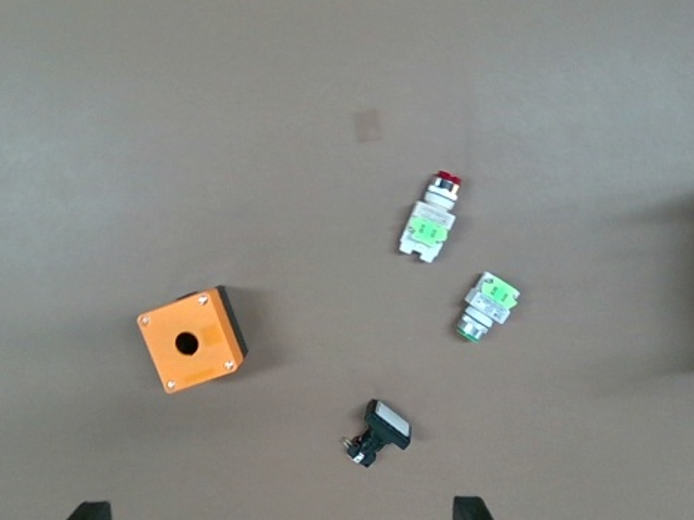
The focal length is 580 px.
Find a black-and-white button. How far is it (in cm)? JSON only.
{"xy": [382, 431], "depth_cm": 55.8}
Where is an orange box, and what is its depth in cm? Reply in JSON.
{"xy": [189, 340], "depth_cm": 52.9}
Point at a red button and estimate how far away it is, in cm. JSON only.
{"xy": [434, 214], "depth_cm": 53.3}
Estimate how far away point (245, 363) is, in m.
0.59
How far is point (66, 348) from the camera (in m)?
0.59
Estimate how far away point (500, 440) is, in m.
0.59
